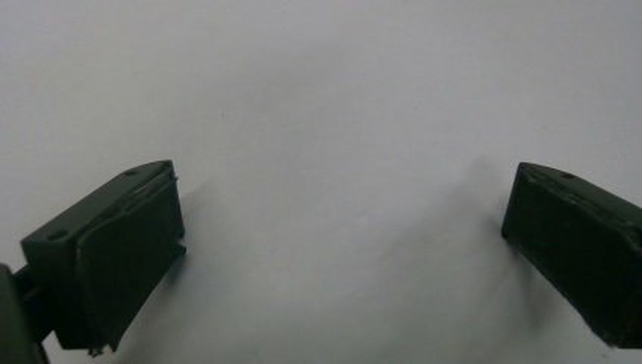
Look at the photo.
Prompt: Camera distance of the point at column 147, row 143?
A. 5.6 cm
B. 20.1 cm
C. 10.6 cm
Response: C

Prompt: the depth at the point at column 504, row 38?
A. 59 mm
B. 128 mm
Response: B

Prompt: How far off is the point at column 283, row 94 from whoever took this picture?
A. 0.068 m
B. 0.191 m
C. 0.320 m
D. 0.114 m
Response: D

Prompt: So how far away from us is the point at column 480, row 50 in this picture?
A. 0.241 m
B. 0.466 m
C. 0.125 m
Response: C

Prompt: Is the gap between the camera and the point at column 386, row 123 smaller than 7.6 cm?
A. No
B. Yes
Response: A

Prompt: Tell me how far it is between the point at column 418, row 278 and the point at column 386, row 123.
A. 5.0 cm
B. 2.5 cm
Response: A

